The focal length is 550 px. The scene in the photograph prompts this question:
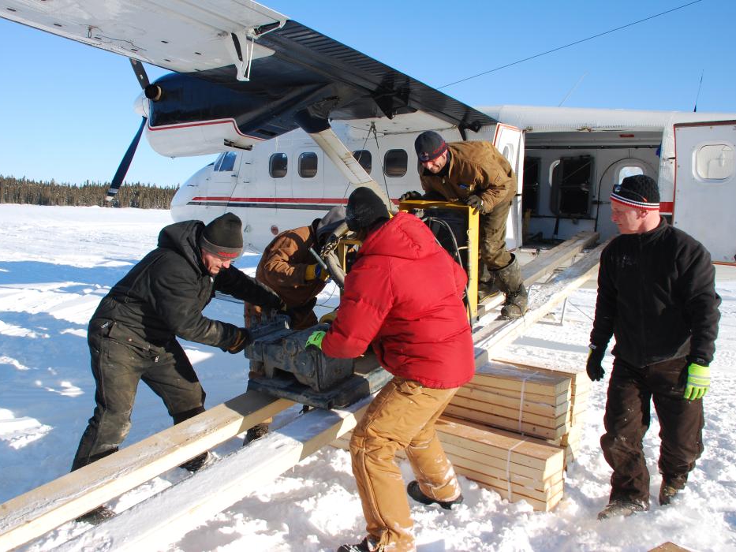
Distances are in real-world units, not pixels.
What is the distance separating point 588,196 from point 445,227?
6.80 meters

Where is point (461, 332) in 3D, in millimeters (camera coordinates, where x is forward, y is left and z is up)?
(3014, -512, -311)

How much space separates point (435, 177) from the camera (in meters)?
5.14

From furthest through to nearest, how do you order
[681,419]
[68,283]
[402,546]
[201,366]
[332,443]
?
[68,283], [201,366], [332,443], [681,419], [402,546]

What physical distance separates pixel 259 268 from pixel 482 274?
7.77ft

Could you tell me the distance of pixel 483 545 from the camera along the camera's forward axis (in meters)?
3.09

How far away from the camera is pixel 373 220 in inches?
127

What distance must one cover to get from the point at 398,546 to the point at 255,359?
1533 millimetres

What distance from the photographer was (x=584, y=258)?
25.3ft

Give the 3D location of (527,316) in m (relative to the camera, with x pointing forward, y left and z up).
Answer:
(5.49, -1.60, -0.41)

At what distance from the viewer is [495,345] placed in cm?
458

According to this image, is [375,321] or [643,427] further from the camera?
[643,427]

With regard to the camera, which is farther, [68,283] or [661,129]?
[68,283]

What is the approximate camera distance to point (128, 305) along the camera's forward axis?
11.4ft

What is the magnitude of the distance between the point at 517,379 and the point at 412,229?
5.18ft

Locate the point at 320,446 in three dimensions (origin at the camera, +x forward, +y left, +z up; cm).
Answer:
(311, 27, -97)

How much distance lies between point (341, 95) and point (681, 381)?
4817 mm

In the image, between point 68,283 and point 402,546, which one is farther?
point 68,283

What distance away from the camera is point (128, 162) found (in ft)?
29.1

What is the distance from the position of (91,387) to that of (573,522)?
4793 millimetres

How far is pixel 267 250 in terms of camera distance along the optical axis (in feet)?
16.8

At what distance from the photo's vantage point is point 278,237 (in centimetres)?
525

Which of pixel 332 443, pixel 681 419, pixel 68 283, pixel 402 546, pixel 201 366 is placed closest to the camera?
pixel 402 546
